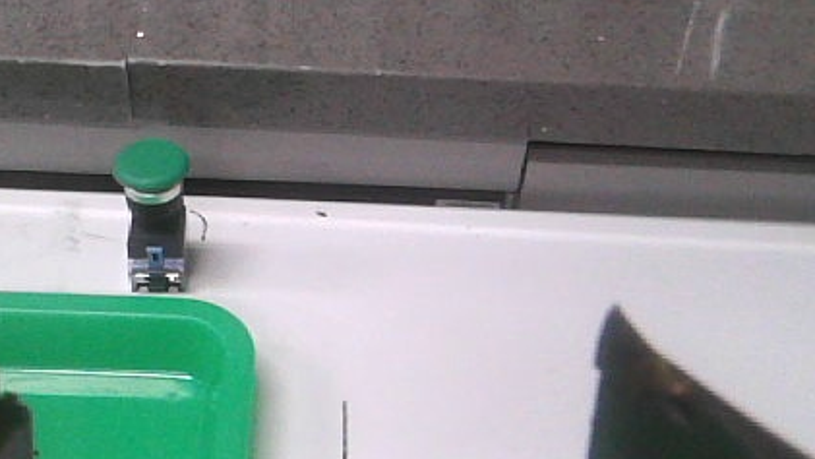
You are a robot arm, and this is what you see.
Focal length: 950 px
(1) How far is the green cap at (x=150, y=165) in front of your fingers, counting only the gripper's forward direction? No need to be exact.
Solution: Still 35 cm.
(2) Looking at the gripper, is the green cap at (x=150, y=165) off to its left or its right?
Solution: For the green cap at (x=150, y=165), it's left.
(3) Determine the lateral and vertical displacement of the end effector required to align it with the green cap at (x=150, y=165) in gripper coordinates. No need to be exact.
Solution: It's 7 cm to the left and 10 cm down in the gripper's frame.
